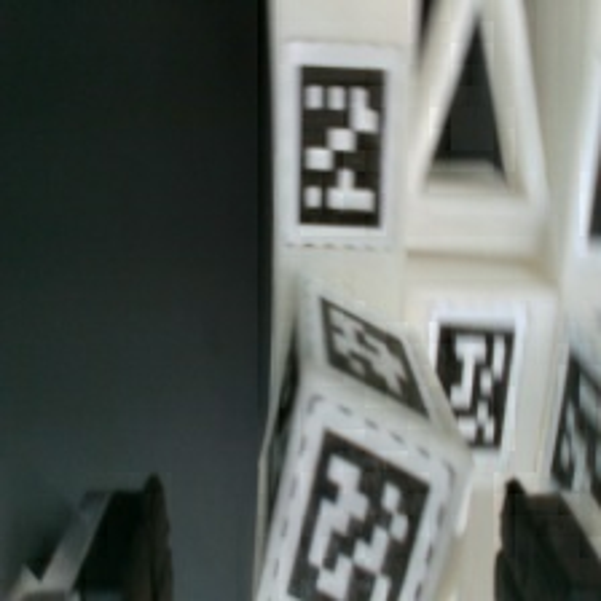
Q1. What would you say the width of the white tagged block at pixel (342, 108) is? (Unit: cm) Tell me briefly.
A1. Looks like 2.8 cm.

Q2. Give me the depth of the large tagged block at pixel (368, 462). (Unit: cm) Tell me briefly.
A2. About 7.5 cm.

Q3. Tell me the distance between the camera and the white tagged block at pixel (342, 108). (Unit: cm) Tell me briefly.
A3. The depth is 9.2 cm.

